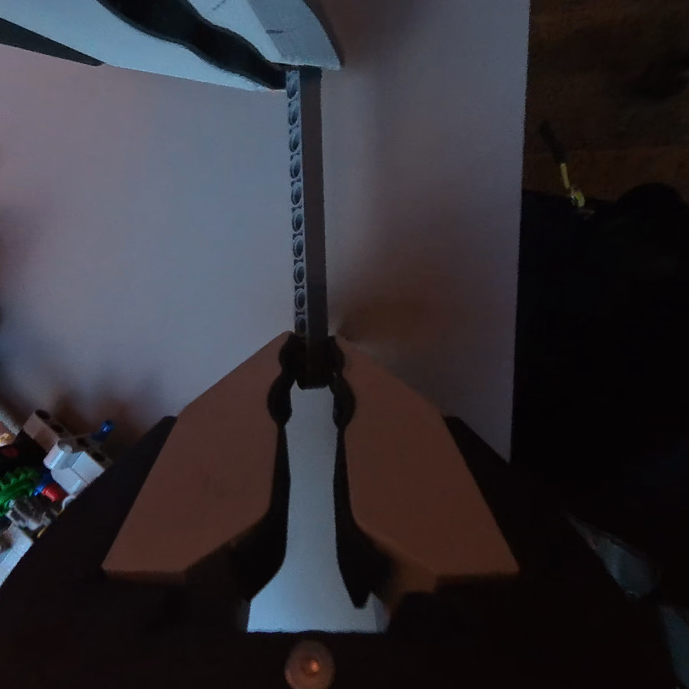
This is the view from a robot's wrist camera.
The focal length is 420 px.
Prompt: Need the camera-distance difference: the spot at pixel 590,308 minus the spot at pixel 495,21.
Response: The spot at pixel 590,308 is 6.1 cm farther back.

Prompt: At what distance from the camera does the white table at 140,214 appear?
Response: Close to 16.7 cm.

Prompt: Estimate the camera's range to the spot at pixel 408,456.
Response: It's roughly 8.4 cm from the lens.

Prompt: Compute the depth of the spot at pixel 538,126 in camera coordinates.
Response: About 85.7 cm from the camera.

Prompt: Verify: the spot at pixel 89,462 has smaller depth from the camera than the spot at pixel 624,35. True or false?
Response: True.

Prompt: Along the viewing direction, how far away is the spot at pixel 509,155?
Response: Looks like 15.7 cm.

Prompt: I'd like to know the distance between the white table at 140,214 and the spot at pixel 495,21.
Response: About 14.8 cm apart.

